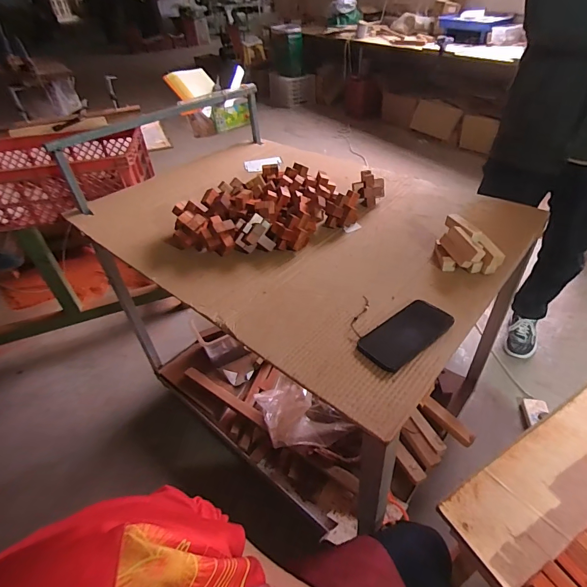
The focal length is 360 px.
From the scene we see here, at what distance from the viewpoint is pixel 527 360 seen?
58.35 inches

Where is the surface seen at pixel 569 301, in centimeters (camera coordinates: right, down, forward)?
(131.9, 3.8, 174.0)

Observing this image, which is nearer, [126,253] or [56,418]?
[126,253]

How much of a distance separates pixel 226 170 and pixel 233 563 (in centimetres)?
111.4

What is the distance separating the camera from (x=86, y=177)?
1050 mm

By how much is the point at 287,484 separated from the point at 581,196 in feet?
3.909

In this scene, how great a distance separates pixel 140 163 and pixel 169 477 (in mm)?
1093

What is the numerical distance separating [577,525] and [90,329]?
1.803 m

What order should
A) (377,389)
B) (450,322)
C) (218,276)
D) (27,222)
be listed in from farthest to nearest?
1. (27,222)
2. (218,276)
3. (450,322)
4. (377,389)

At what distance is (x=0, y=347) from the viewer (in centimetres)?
157.1

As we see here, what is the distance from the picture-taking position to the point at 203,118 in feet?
4.036

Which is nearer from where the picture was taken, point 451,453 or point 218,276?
point 218,276

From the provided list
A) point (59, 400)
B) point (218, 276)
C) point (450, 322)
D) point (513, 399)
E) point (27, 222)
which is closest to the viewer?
point (450, 322)

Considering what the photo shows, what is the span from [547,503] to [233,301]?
0.629 metres

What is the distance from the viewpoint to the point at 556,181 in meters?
1.092

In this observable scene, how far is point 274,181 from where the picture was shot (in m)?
0.975

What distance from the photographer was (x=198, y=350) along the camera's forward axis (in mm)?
1416

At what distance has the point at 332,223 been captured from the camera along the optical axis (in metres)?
0.871

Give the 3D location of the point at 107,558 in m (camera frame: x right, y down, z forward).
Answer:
(-0.106, 0.151, 0.208)

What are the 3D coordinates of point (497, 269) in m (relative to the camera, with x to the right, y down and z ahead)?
(0.393, -0.047, 0.701)

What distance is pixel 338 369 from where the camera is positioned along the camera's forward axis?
1.834ft

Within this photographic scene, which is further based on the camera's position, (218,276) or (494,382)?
(494,382)

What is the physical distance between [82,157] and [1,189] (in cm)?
35.2
